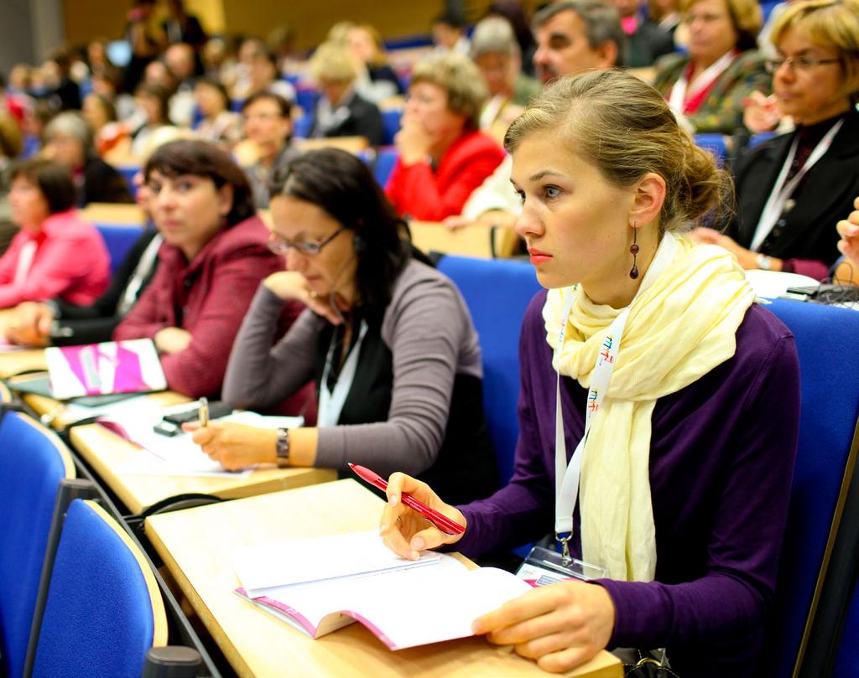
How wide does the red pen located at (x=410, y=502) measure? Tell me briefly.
Approximately 1 cm.
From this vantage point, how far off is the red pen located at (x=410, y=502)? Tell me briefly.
126 cm from the camera.
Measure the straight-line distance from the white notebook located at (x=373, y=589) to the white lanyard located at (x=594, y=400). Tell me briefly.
Best guess: 32 cm.
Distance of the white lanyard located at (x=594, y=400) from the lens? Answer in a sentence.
It's about 136 cm away.
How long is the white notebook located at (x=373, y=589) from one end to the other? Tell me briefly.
Probably 27 cm.
